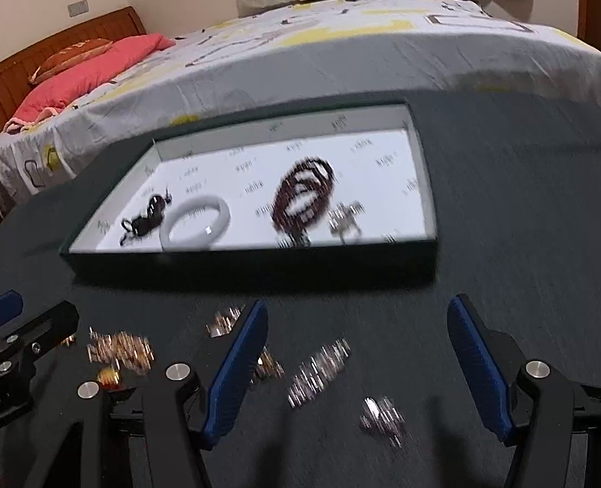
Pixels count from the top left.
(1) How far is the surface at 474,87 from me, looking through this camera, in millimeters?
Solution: 441 millimeters
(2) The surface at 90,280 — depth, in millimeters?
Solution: 277 millimeters
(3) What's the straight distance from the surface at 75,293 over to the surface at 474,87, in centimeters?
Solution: 60.0 centimeters
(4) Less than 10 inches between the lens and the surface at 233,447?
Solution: yes
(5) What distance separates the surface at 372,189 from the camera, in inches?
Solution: 10.6 inches
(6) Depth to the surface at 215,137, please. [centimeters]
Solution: 38.4 centimeters
